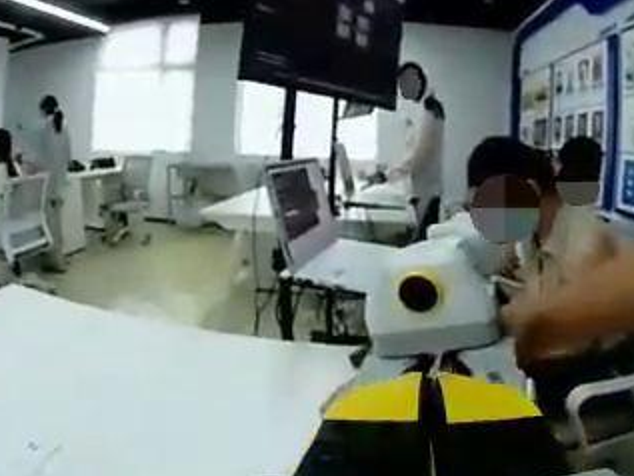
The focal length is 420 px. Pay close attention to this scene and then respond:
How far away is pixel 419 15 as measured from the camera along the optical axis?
4.188 metres

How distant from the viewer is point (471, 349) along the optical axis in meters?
0.228

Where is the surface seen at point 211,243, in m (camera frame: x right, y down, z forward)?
(-1.150, 0.076, 4.489)

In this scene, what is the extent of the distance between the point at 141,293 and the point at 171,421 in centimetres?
265.4

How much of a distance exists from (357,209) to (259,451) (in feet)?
4.449

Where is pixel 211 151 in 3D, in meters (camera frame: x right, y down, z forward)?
(-1.295, -0.981, 4.897)

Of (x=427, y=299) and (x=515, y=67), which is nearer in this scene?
(x=427, y=299)

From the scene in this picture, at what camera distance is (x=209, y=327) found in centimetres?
255.2

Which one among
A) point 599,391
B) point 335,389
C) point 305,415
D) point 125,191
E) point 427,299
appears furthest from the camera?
point 125,191

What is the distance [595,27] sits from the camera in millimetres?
2064

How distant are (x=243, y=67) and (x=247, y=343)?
52.6 centimetres

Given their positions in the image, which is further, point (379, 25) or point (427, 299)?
point (379, 25)

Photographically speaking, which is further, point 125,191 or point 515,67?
point 125,191

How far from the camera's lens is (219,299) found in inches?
117.80

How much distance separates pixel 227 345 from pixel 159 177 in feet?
15.041

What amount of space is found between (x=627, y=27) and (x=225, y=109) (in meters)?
4.248

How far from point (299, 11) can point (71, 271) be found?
11.102 ft

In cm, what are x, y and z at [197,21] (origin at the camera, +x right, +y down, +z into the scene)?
(-166.8, -260.6, 473.3)

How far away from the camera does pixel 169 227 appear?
16.643 ft

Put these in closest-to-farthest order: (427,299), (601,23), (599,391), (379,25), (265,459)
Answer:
(427,299) → (265,459) → (599,391) → (379,25) → (601,23)

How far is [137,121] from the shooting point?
4.924 metres

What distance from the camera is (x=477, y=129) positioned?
4269 mm

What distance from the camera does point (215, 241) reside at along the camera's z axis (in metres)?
4.548
